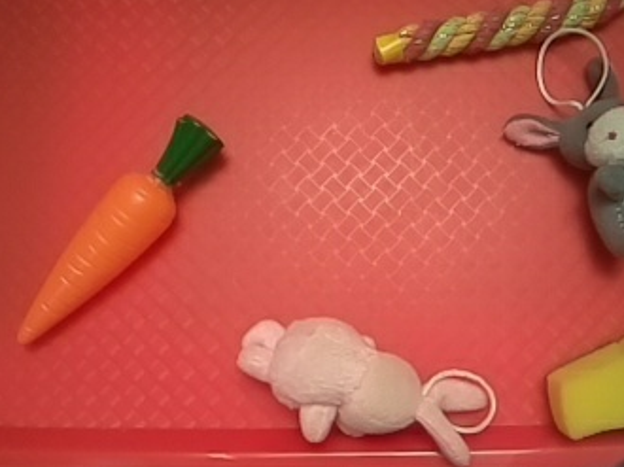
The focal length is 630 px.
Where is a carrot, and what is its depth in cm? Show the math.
Position in the image: (104, 244)
Edge pixels: (21, 343), (209, 128)
Span in the image = sqrt((209 - 21)**2 + (343 - 128)**2) = 286 px
Actual span ~ 14.0 cm
Distance = focal length * actual span / span in the image = 630 * 14.0 / 286 = 30.8 cm
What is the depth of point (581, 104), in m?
0.303
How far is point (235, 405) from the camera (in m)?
0.305
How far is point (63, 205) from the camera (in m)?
0.315
